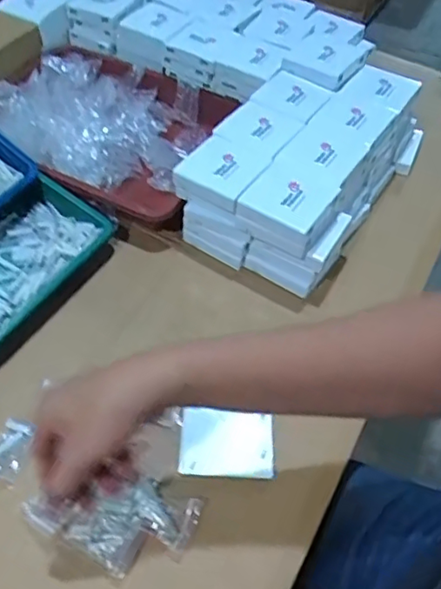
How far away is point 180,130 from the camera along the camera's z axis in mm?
820

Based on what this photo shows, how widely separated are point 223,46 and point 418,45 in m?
2.072

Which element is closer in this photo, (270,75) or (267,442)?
(267,442)

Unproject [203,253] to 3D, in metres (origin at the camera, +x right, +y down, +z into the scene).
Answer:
(-0.020, -0.050, 0.697)

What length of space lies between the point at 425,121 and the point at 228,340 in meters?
0.714

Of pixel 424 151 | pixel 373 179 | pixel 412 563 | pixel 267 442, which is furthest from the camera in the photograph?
pixel 424 151

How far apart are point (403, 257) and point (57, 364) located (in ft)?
2.715

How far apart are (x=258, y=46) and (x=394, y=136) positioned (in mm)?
218

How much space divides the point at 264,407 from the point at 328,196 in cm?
28.0

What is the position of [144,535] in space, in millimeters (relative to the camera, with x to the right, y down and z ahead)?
(-63, 200, 487)

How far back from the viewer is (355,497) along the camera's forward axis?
540 mm

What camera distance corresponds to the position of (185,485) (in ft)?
1.708

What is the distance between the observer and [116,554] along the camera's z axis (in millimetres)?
480

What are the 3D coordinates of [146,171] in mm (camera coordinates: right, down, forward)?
(-97, -161, 751)

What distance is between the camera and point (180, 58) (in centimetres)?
77.7

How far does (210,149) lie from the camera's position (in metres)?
0.651

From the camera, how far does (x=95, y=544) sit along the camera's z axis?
0.487 meters

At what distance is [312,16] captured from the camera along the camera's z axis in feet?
2.704

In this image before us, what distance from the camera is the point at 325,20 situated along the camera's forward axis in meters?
0.832

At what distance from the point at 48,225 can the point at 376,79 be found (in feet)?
1.503

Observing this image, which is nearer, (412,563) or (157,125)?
(412,563)

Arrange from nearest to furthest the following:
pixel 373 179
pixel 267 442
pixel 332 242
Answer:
pixel 267 442 → pixel 332 242 → pixel 373 179

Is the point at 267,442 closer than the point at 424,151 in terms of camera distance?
Yes
